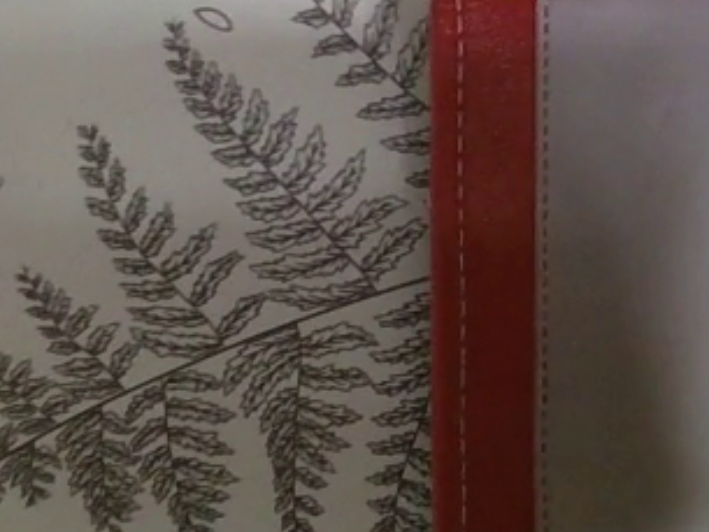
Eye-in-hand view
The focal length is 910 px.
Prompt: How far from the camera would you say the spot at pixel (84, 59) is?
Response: 0.116 m

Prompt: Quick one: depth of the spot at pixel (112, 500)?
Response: 0.124 m

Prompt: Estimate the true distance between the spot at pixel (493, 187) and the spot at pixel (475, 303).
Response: 0.015 m

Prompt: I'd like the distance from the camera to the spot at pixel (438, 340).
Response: 0.122 m

